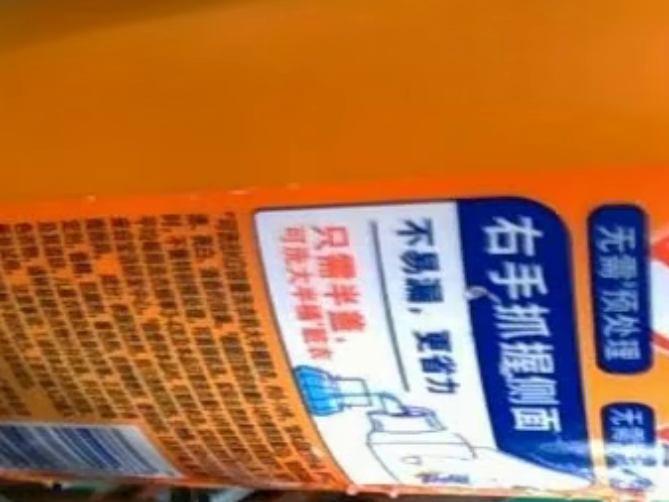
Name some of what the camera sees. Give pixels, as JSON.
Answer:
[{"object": "bottle", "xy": [419, 231]}]

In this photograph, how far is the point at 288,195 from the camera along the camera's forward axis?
9.5 centimetres

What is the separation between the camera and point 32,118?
10.0 centimetres

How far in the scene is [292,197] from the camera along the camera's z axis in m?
0.095

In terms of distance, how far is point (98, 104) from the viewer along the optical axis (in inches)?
3.88

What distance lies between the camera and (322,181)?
3.68 inches

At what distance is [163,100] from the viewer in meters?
0.097

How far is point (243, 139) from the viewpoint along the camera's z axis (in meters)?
0.095

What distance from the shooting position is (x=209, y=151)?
9.6 cm
